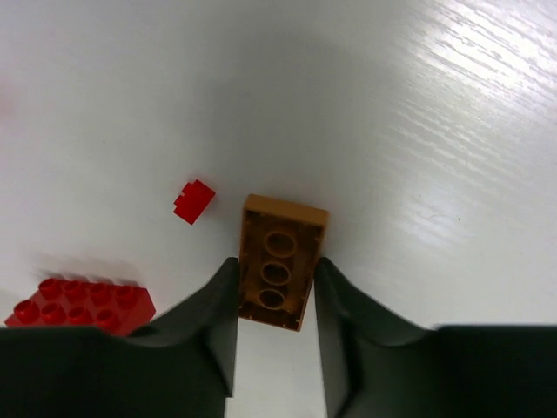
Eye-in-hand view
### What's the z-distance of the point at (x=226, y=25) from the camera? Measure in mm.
roughly 104 millimetres

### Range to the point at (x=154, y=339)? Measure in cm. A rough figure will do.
roughly 6 centimetres

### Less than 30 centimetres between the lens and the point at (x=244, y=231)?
yes

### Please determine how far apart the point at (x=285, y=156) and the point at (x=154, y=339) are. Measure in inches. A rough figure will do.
roughly 3 inches

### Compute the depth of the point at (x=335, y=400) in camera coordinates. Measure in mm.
roughly 94 millimetres

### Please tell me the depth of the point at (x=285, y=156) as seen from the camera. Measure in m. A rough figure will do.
roughly 0.12 metres

